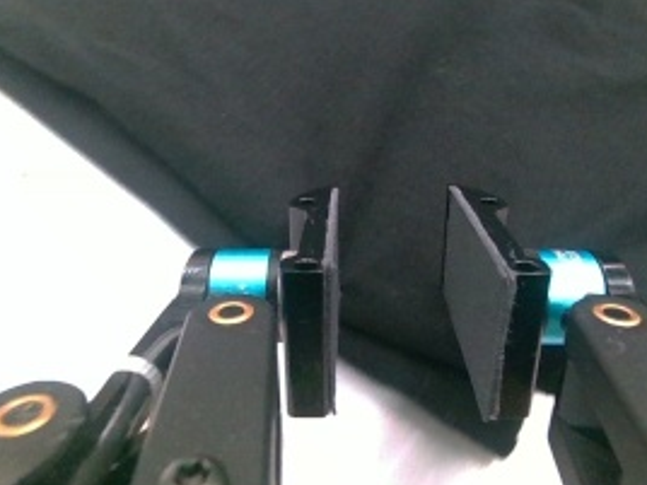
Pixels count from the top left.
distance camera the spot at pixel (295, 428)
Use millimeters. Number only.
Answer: 103
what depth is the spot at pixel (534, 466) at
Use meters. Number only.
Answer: 0.091
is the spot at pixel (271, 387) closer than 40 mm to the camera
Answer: Nope.
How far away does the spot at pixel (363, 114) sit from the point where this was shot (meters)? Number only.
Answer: 0.132
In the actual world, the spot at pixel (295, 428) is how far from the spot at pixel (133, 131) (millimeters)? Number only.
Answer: 78
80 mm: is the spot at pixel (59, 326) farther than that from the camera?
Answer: Yep.
